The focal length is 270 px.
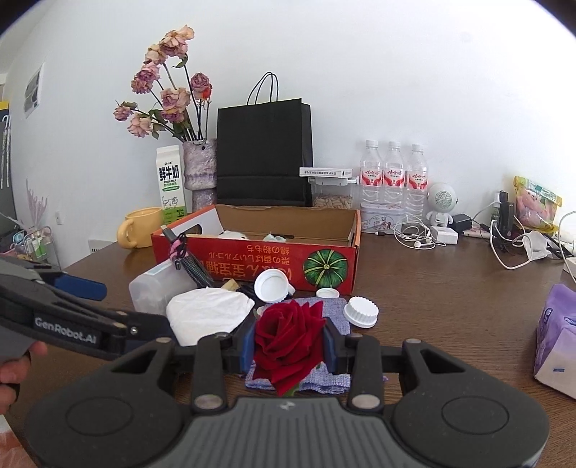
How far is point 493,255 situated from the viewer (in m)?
0.485

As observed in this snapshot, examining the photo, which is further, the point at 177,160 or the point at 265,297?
the point at 177,160

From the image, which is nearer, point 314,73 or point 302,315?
point 302,315

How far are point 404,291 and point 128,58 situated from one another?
130.2 centimetres

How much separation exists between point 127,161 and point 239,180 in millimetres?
612

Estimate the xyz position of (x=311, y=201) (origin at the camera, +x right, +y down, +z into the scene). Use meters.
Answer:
(0.060, -0.157, 0.698)

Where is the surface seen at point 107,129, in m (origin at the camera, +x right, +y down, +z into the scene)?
(-0.813, -0.589, 0.894)

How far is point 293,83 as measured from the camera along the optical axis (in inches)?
25.88

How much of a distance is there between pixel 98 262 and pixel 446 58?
3.434 feet

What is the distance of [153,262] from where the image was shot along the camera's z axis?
48.2 centimetres

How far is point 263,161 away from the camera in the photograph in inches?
26.16

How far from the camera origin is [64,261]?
1.378 meters

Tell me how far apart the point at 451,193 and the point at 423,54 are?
16.38 inches

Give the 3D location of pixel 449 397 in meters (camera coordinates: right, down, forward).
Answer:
(0.040, 0.034, 0.051)

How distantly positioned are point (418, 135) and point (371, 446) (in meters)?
0.769

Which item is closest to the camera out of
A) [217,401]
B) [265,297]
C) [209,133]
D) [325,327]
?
[217,401]

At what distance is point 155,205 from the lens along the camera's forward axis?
952 millimetres

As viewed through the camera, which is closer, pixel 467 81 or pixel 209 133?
pixel 467 81

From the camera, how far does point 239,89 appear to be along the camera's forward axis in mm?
702

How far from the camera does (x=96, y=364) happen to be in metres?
0.224

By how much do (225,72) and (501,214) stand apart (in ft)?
3.075

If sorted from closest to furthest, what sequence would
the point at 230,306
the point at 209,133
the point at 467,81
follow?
the point at 230,306 < the point at 467,81 < the point at 209,133

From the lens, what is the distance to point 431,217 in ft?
2.146
